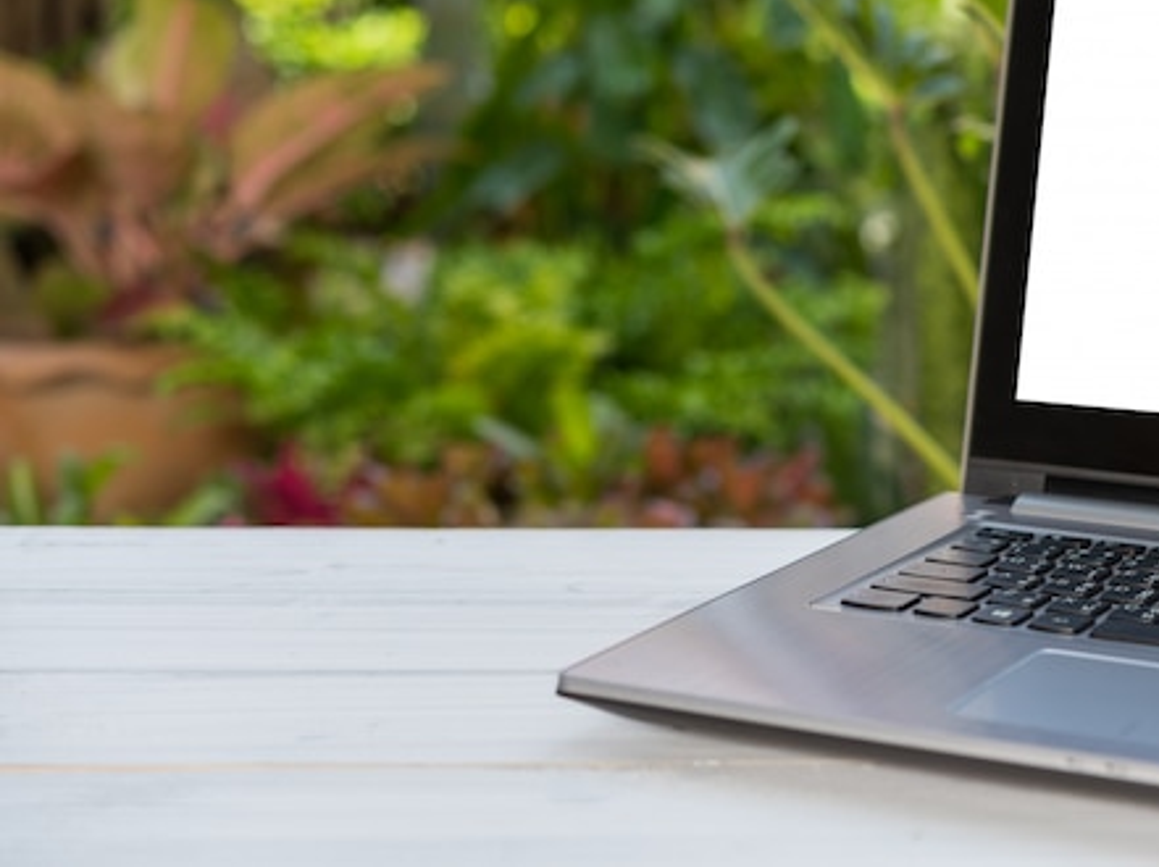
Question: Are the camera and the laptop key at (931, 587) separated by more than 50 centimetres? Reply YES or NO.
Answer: YES

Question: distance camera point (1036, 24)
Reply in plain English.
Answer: Relative to the camera, point (1036, 24) sits at a depth of 99.7 centimetres.

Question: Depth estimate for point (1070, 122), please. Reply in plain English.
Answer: By my estimate, point (1070, 122) is 99.3 centimetres from the camera.

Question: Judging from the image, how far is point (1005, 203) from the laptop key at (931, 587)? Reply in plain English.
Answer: Going straight from point (1005, 203) to the laptop key at (931, 587) covers 14.4 centimetres.

